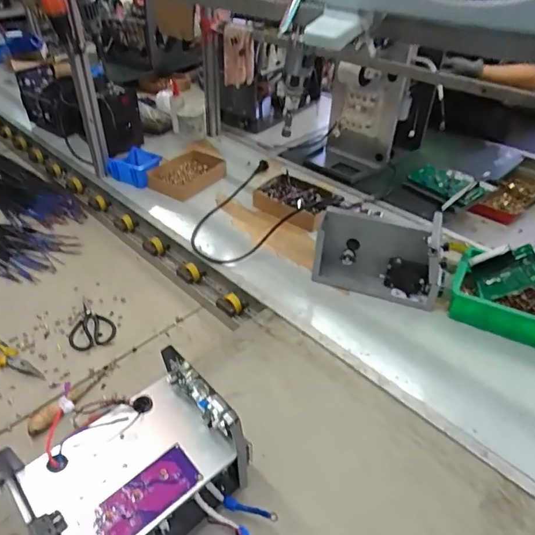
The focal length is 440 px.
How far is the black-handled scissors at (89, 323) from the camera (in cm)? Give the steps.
Edge pixels: (82, 310), (116, 334)
Physical size across the line of sight ≈ 9.5 cm
Size in the image = √((116 - 82)² + (334 - 310)²) = 42 px
Depth = focal length · physical size / size in the image = 440 · 9.5 / 42 = 99.5 cm
